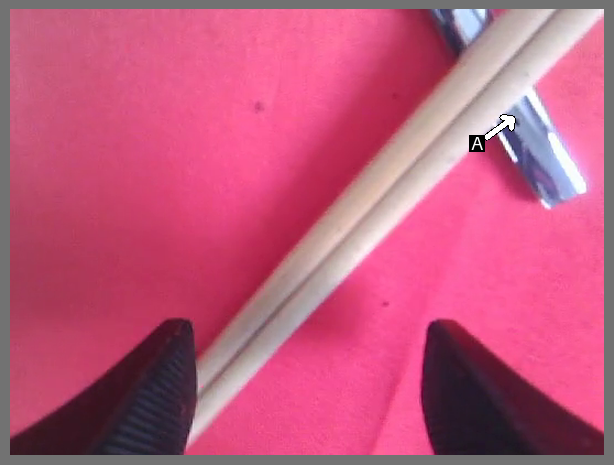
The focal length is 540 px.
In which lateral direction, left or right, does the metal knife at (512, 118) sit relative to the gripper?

right

